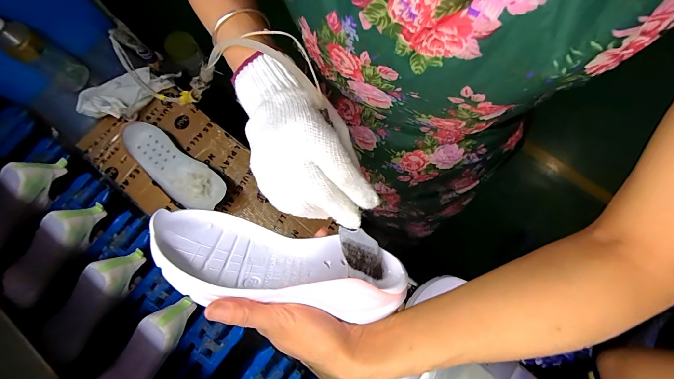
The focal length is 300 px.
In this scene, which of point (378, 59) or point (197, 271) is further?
point (197, 271)

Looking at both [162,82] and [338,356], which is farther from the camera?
[162,82]

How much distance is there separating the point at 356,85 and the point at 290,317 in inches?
7.84

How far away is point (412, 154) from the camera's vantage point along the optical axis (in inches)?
14.05

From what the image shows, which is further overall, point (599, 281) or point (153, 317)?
point (153, 317)

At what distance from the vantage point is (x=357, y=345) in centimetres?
23.0

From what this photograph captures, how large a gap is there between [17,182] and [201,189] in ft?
1.161

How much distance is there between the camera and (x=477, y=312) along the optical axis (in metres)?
0.219

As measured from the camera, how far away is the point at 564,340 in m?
0.202

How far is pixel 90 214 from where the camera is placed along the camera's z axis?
59.1cm

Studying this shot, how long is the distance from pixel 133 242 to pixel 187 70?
425 millimetres

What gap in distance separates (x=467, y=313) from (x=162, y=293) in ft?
1.892

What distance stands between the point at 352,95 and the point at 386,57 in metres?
0.087

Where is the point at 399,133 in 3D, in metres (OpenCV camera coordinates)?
(0.072, -0.064, 0.341)

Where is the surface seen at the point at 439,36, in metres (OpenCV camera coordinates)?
(0.059, -0.087, 0.169)

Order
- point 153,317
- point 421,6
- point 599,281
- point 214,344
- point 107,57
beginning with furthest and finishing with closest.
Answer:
point 107,57 → point 214,344 → point 153,317 → point 599,281 → point 421,6

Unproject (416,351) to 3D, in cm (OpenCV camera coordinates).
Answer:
(5.9, 12.0, 21.9)

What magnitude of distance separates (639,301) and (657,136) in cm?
10.8

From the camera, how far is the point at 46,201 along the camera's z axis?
626 millimetres

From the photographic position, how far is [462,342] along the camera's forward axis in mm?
214

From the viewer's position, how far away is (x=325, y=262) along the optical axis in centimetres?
28.6

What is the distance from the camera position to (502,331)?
8.27 inches

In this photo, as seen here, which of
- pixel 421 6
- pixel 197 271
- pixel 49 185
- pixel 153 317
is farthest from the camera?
pixel 49 185
